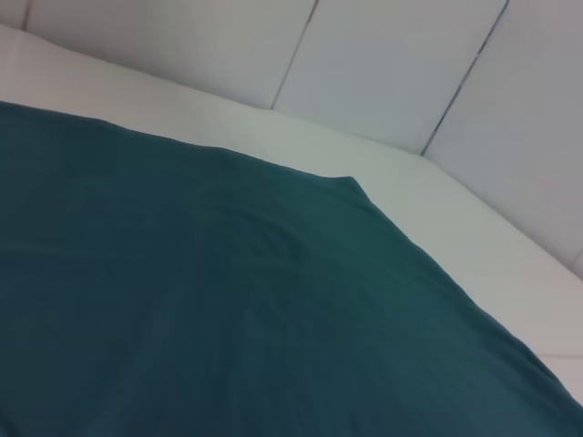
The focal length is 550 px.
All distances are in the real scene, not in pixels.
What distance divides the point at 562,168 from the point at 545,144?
0.06m

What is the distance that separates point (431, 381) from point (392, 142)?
74.8 centimetres

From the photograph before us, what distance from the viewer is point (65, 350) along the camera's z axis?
1.001ft

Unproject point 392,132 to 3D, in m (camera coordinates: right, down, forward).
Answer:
(0.211, -0.178, 1.102)

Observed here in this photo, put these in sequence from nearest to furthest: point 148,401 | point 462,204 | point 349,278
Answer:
point 148,401 → point 349,278 → point 462,204

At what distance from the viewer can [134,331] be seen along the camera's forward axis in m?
0.34

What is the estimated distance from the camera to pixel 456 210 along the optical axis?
90.8 cm

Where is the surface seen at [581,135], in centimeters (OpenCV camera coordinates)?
(48.0, -14.2, 90.9)

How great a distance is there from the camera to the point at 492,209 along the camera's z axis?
1014 mm

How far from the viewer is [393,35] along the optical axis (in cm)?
98.4

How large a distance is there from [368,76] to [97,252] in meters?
0.73

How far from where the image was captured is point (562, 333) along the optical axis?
2.107 ft

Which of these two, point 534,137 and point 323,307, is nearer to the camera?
point 323,307

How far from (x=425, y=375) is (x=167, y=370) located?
21.1 cm

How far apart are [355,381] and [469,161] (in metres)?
0.79

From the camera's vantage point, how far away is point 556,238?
0.92m

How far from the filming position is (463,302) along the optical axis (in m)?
0.58

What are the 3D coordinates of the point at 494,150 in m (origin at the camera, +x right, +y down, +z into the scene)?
(0.387, -0.133, 1.038)

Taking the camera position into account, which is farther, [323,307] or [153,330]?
[323,307]

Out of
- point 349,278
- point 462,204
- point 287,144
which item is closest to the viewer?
point 349,278

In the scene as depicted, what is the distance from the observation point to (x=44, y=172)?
1.503 ft

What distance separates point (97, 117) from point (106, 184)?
155 mm

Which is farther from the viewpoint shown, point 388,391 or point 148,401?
point 388,391
